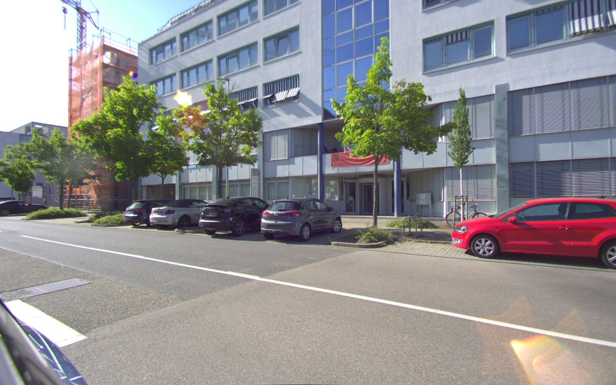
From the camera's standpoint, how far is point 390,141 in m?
10.4

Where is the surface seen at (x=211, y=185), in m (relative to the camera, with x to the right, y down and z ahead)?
(-8.23, -0.50, 28.83)

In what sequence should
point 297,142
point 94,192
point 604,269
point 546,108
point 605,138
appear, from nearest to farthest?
point 604,269
point 605,138
point 546,108
point 297,142
point 94,192

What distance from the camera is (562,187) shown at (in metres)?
14.9

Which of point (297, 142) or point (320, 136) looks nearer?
point (320, 136)

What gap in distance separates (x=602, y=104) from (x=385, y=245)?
12.6m

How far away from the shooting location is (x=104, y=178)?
37410 millimetres

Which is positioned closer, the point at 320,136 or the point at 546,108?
the point at 546,108

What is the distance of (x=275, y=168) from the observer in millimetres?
24423

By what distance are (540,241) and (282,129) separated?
18912 millimetres

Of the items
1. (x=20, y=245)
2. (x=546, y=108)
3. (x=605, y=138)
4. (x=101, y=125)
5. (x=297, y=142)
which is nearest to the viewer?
(x=20, y=245)

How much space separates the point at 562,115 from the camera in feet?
48.5

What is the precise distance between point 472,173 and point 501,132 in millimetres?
2358

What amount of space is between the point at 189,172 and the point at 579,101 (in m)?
28.1

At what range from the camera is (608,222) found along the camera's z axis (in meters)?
6.63

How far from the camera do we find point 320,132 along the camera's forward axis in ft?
72.7

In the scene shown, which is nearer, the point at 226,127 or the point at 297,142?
the point at 226,127

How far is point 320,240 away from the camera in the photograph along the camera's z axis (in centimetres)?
1135

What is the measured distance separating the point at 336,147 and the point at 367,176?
3.29m

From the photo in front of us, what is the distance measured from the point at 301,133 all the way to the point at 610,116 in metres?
16.8

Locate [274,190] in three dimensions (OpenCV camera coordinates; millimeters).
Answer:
(-2288, -96, 25119)

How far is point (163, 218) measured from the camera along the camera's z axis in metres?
14.9

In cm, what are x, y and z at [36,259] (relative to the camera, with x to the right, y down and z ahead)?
(-648, 160, 778)
